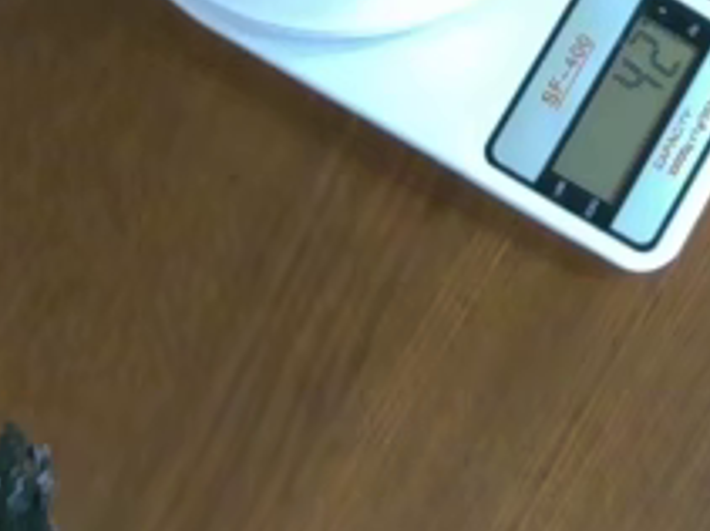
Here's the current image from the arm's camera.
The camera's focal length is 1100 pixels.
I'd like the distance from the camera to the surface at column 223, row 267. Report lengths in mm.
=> 339
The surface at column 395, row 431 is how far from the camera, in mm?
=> 329
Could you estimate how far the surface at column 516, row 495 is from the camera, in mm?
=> 322
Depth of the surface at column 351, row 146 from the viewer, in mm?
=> 333
